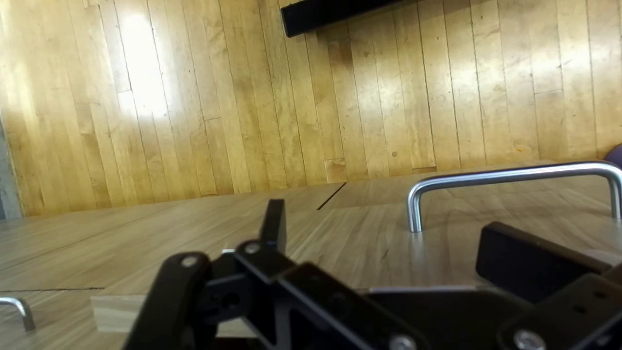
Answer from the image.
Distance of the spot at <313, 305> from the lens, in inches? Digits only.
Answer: 3.3
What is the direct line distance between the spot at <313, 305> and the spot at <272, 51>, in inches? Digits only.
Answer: 37.5
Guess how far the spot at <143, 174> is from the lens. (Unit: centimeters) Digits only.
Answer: 111.0
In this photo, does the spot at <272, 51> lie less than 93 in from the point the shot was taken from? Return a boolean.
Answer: true
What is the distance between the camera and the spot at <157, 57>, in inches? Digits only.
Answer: 41.7
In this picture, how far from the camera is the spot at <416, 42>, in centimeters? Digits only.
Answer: 85.7
